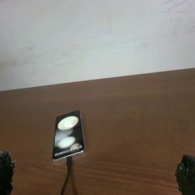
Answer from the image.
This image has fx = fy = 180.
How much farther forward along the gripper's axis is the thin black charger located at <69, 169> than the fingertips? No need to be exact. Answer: Approximately 17 centimeters
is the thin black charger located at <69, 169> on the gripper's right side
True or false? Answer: False
